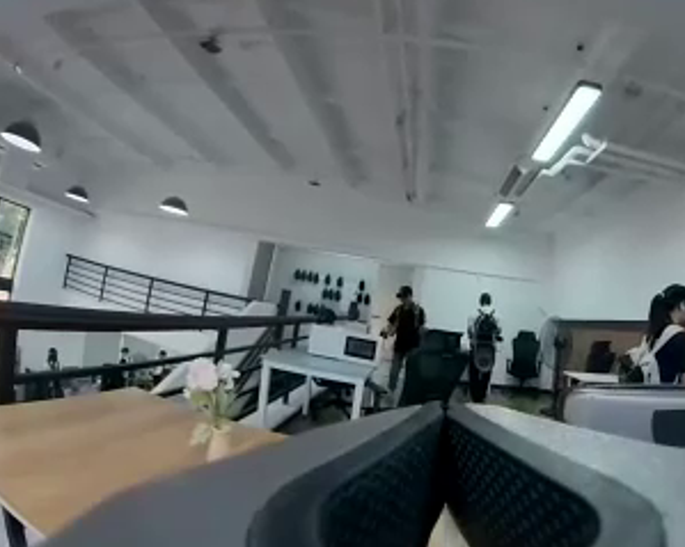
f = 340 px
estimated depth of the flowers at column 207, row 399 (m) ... 0.866
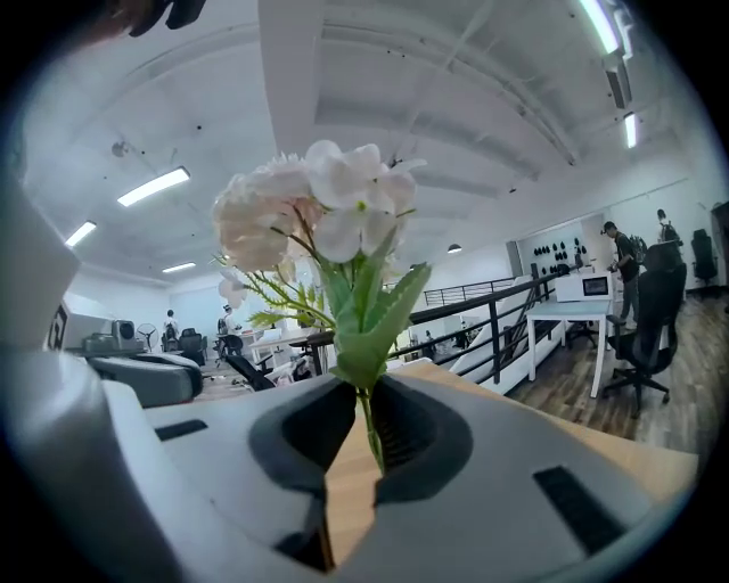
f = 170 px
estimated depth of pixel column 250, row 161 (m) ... 2.147
